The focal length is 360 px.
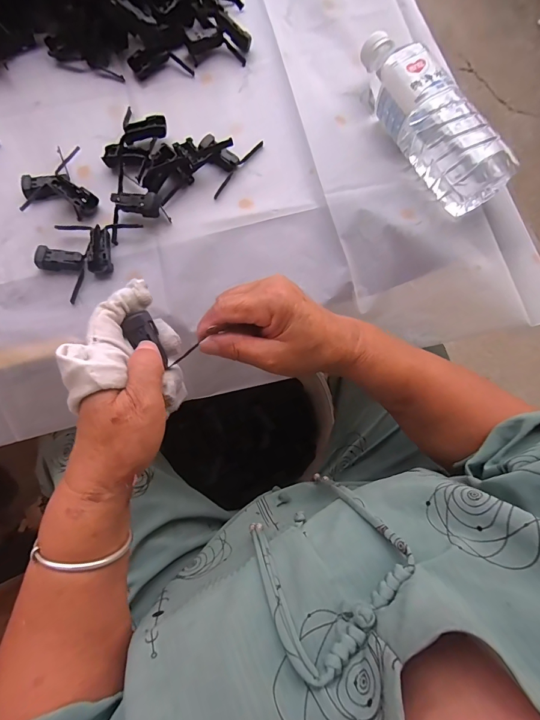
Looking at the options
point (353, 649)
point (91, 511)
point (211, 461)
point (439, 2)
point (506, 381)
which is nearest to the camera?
point (353, 649)

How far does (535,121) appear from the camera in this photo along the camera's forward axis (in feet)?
3.552

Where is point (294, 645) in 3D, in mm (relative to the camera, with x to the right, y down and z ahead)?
(13, 146, 181)

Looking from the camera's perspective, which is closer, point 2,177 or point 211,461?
point 2,177

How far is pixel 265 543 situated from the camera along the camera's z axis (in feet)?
0.872

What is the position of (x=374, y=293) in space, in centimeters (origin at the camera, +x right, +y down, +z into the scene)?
(10.7, -6.8, 36.1)

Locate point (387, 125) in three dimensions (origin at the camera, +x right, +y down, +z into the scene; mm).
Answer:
(125, -249, 377)

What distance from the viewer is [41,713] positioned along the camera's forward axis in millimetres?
200

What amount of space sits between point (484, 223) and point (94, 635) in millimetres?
484

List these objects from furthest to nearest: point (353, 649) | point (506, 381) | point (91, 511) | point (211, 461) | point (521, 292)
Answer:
point (506, 381) → point (211, 461) → point (521, 292) → point (91, 511) → point (353, 649)

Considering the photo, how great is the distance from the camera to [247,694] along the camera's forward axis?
0.546ft

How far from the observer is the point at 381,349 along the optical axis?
28.2 cm

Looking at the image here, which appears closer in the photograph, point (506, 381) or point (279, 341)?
point (279, 341)

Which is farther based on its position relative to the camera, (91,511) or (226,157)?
(226,157)

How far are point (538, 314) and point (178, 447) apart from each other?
1.620 feet

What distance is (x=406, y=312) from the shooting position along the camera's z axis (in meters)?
0.367

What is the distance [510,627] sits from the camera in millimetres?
160

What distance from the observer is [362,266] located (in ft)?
1.184

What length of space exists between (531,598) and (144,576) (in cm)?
33.9

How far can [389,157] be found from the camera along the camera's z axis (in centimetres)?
38.7

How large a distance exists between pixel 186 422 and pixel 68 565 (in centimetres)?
34.6

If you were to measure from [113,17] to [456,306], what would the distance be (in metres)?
0.487

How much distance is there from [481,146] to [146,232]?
333 millimetres
